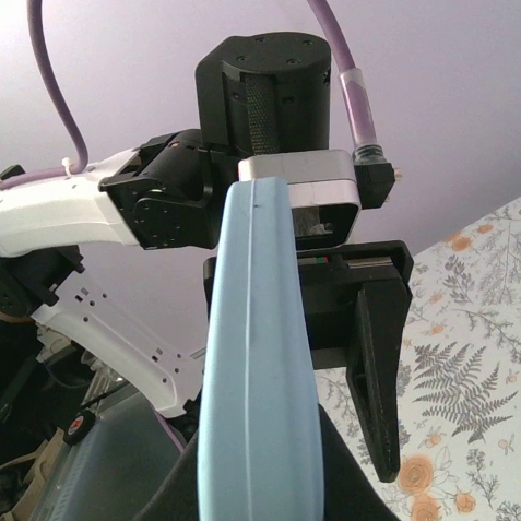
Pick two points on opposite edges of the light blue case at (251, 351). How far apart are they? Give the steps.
Actual size ≈ 1.6 cm
Edges: (206, 351), (309, 351)
Size in the image = 309 - 206 = 103 px
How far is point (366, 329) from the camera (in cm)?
19.8
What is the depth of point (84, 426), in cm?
99.1
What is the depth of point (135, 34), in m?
0.643
